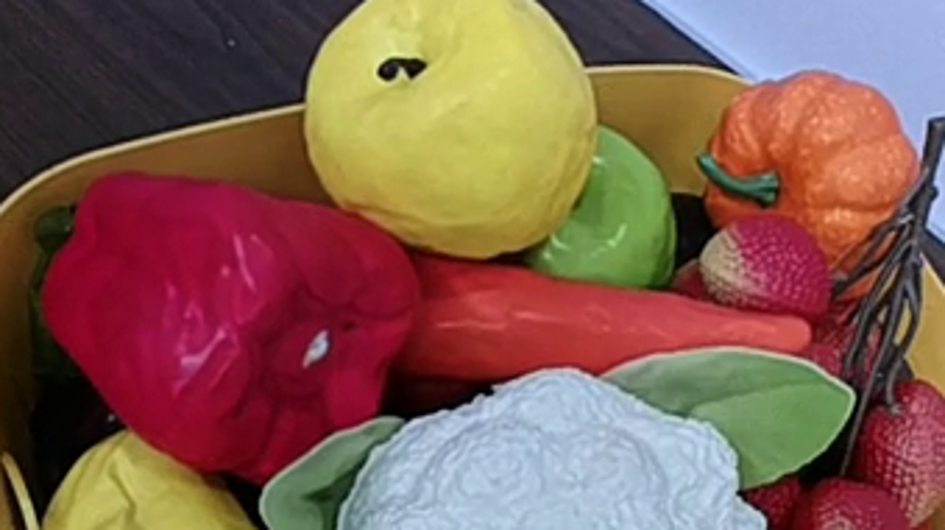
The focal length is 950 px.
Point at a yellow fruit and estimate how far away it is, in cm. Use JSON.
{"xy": [452, 121], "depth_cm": 21.5}
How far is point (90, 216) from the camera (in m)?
0.229
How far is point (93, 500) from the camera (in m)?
0.208
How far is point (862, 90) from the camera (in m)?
0.281
